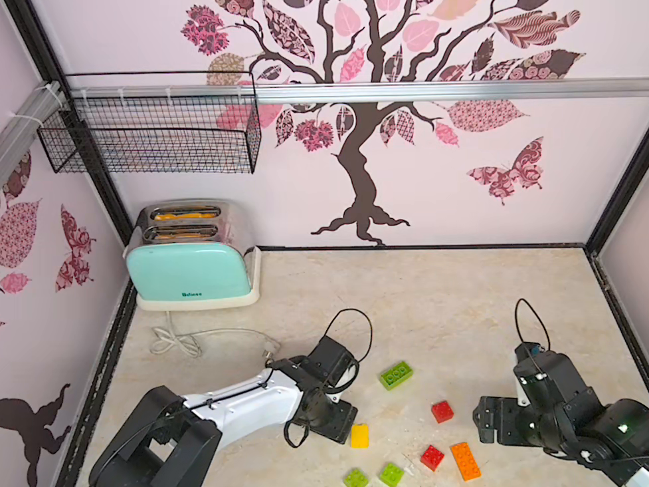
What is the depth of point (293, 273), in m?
1.19
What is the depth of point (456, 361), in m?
1.03
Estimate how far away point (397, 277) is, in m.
1.18
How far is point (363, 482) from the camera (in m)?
0.85
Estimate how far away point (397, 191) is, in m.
1.16
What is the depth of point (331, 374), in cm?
75.4
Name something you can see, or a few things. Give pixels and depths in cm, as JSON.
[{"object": "long green lego brick", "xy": [392, 379], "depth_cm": 97.7}, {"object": "mint green toaster", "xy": [179, 248], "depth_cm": 100.6}, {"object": "green lego brick", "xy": [357, 480], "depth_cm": 85.5}, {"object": "orange lego brick", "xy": [463, 456], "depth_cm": 88.9}, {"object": "red lego brick", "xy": [432, 458], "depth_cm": 87.2}, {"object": "green lego brick", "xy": [392, 475], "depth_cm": 85.6}]
